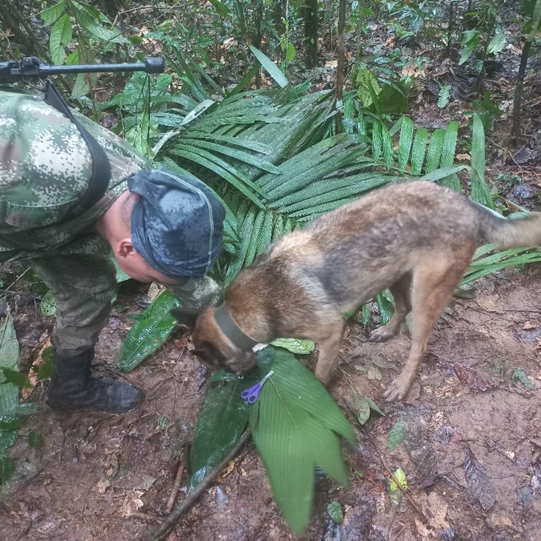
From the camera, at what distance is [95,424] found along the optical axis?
3.01 meters

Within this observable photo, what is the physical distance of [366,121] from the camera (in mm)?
4770

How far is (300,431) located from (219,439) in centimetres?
56

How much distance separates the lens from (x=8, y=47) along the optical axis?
3.75 metres

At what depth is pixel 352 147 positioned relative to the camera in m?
4.18

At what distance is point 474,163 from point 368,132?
1154 mm

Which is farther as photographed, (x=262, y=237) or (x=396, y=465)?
(x=262, y=237)

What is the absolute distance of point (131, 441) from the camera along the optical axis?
2.91m

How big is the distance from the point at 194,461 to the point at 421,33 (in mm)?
7041

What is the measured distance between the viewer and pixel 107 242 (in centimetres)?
248

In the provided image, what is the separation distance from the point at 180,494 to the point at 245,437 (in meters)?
0.50

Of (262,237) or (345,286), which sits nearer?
(345,286)

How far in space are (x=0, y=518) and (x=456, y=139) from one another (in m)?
4.71

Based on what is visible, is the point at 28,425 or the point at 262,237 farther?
the point at 262,237

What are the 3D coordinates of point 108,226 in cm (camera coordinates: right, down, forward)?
(-79, -21, 210)

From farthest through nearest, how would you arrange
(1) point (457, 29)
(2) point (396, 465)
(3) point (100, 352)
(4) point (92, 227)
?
1. (1) point (457, 29)
2. (3) point (100, 352)
3. (2) point (396, 465)
4. (4) point (92, 227)

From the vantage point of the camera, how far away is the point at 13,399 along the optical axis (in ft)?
9.34

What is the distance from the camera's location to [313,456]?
2264 mm

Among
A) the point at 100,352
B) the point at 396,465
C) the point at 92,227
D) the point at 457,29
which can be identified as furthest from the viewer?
the point at 457,29

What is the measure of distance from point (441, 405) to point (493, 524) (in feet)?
2.56

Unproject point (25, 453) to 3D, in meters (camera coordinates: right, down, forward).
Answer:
(-1.63, 1.21, 2.85)

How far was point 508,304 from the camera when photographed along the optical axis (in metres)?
3.69

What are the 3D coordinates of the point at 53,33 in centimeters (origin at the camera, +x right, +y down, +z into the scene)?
(-150, -164, 298)
